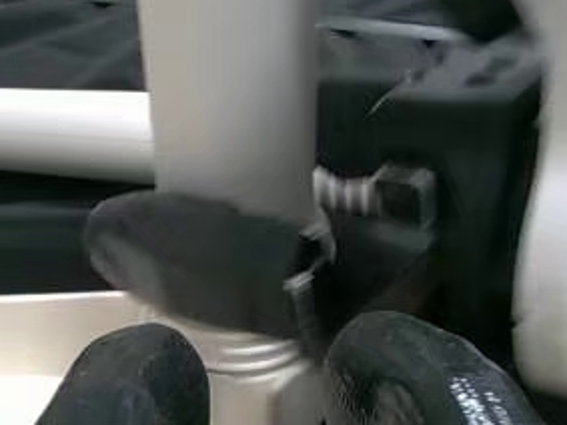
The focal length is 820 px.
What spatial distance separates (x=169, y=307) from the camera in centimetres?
17.5

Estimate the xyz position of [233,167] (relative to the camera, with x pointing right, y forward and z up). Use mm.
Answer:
(-11, 176, 9)

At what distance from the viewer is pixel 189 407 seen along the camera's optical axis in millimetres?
89

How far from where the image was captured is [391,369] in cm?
7.9

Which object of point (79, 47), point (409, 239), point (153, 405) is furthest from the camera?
point (79, 47)

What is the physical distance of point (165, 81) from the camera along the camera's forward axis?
0.176 meters

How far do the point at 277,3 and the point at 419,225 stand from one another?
5.2 cm

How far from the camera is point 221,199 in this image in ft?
0.583

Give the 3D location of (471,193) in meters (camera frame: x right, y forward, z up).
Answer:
(0.034, 0.152, 0.003)

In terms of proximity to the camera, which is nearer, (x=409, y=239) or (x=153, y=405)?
(x=153, y=405)

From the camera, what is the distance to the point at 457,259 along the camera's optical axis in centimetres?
15.8

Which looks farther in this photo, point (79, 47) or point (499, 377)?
point (79, 47)

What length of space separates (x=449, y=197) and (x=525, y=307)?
25mm

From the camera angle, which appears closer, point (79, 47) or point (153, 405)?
point (153, 405)

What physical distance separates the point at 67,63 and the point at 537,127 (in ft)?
1.057

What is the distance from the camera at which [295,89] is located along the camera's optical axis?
0.566 ft

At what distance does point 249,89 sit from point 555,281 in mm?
71

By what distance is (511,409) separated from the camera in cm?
7.1

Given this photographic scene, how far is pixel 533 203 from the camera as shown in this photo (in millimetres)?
143

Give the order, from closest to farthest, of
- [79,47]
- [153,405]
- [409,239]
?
[153,405]
[409,239]
[79,47]

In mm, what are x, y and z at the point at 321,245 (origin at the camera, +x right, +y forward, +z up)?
(7, 162, -7)
